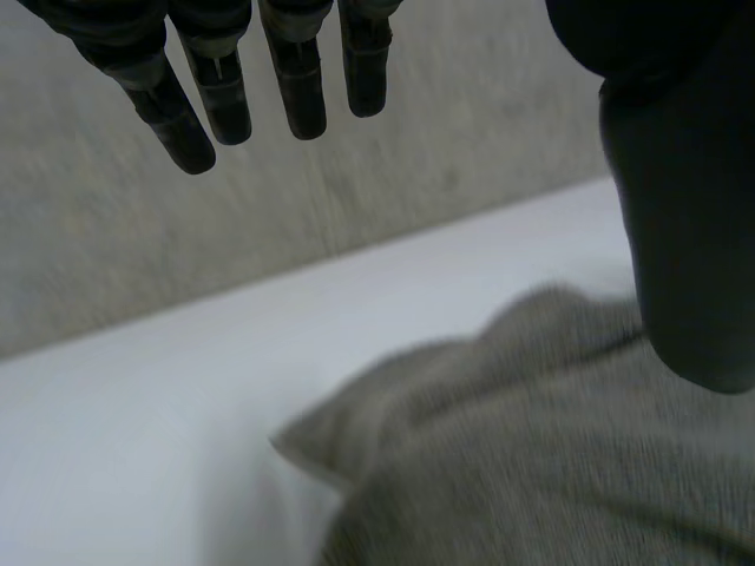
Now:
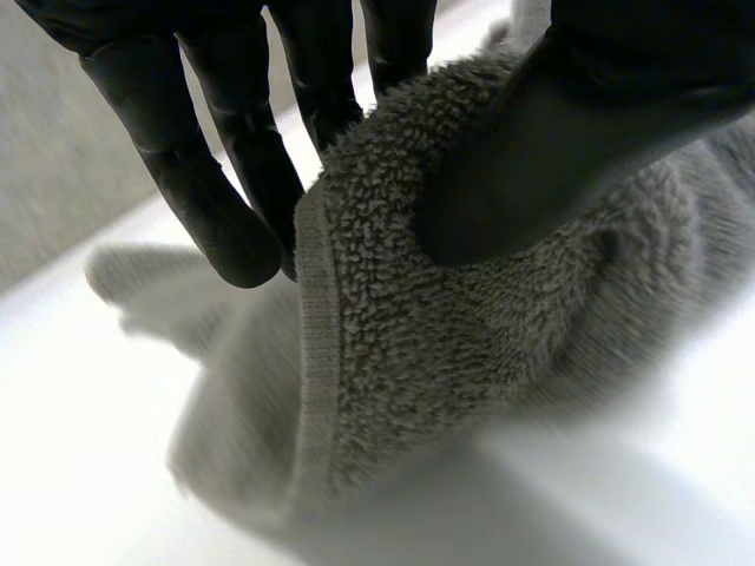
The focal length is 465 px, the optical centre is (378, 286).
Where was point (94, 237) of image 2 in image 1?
[154, 316]
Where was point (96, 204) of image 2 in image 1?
[168, 285]
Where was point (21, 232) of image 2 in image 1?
[89, 294]
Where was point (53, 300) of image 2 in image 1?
[88, 380]
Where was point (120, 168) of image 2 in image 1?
[204, 258]
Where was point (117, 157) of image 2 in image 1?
[204, 247]
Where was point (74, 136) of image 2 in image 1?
[173, 220]
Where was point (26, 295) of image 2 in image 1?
[67, 360]
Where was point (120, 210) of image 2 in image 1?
[188, 296]
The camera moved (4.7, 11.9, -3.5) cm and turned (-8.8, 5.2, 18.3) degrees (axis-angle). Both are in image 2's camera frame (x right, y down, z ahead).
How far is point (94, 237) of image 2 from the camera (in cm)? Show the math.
In image 1: (154, 316)
Lens distortion: small
With the camera's turn undone = (154, 316) rotated by (8.8, -5.2, -18.3) degrees = (113, 324)
Parallax in y = 324 − 237 = 87 px
Pixels from centre = 324 − 286 = 38 px
Depth = (focal length × move down − pixels from centre × move ahead) ÷ parallax = (465 × 11.9 − 38 × (-3.5)) ÷ 87 = (5533.5 − (-133)) ÷ 87 = 5666.5 ÷ 87 = 65.1 cm
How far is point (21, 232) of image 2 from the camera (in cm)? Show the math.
In image 1: (89, 294)
Lens distortion: small
With the camera's turn undone = (89, 294) rotated by (8.8, -5.2, -18.3) degrees = (37, 325)
Parallax in y = 325 − 232 = 93 px
Pixels from centre = 325 − 286 = 39 px
Depth = (focal length × move down − pixels from centre × move ahead) ÷ parallax = (465 × 11.9 − 39 × (-3.5)) ÷ 93 = (5533.5 − (-136.5)) ÷ 93 = 5670 ÷ 93 = 61.0 cm
